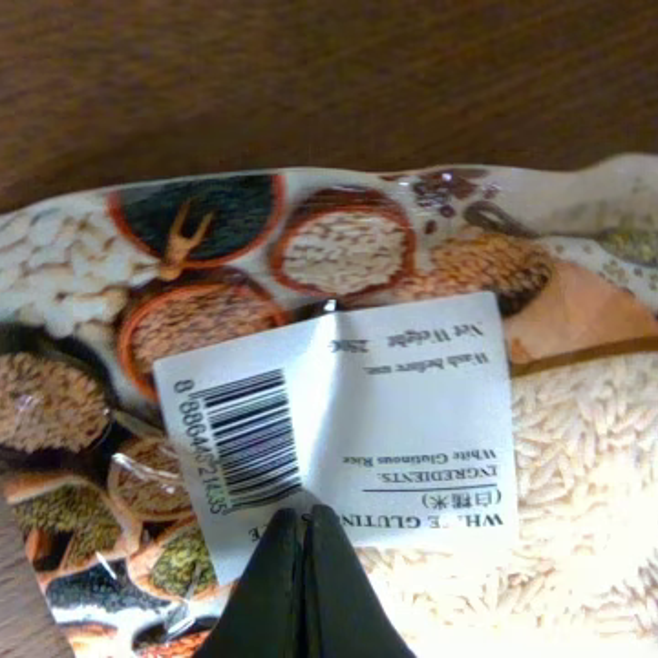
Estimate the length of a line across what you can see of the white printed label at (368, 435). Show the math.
True span ≈ 4.9 cm
Edges: (181, 462), (511, 415)
Span in pixels = √((511 - 181)² + (462 - 415)²) = 333 px
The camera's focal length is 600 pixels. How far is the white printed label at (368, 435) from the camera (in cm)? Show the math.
Depth = focal length × true span / span in pixels = 600 × 4.9 / 333 = 8.8 cm
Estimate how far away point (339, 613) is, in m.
0.062
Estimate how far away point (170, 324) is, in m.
0.083
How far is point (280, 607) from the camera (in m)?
0.064
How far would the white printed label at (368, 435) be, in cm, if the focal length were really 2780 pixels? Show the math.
Depth = focal length × true span / span in pixels = 2780 × 4.9 / 333 = 40.9 cm
